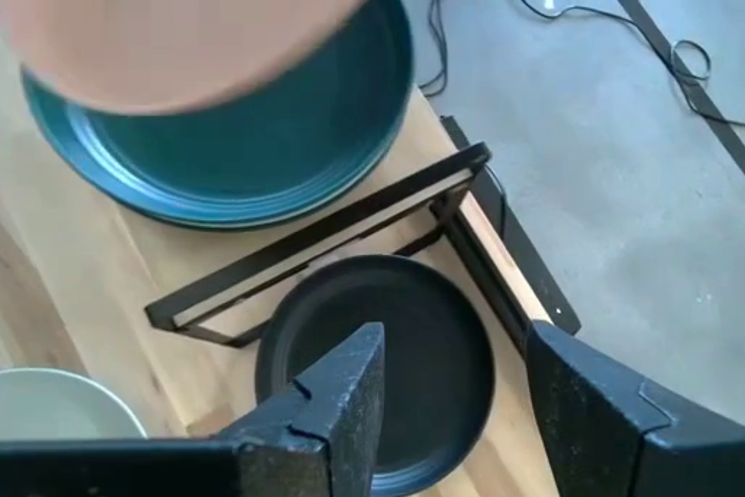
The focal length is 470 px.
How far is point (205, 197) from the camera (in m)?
0.246
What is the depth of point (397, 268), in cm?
41.3
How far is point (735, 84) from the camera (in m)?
1.632
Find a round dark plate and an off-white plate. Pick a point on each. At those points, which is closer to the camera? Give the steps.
Round dark plate: at (236, 165), depth ≈ 25.9 cm
Off-white plate: at (26, 403), depth ≈ 36.0 cm
Depths: 25.9 < 36.0
Closer: round dark plate
